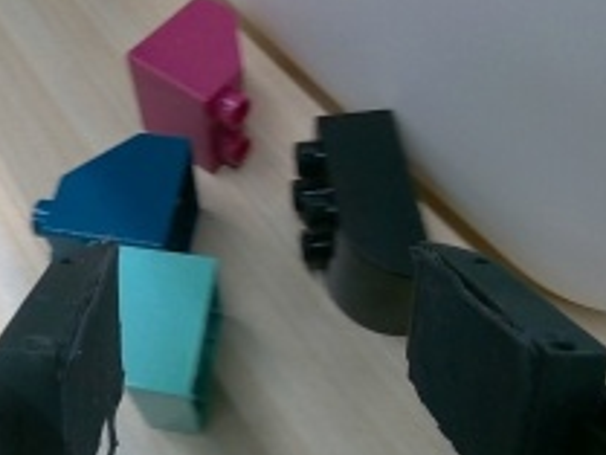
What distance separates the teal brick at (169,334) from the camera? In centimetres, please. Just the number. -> 12.6
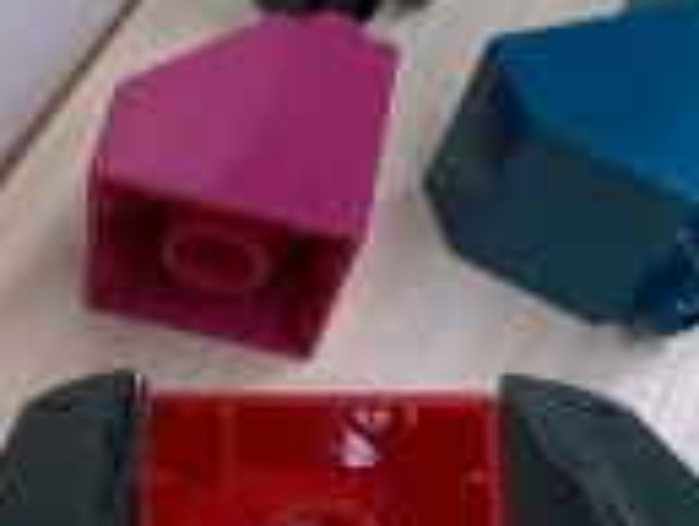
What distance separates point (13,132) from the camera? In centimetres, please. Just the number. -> 15.0
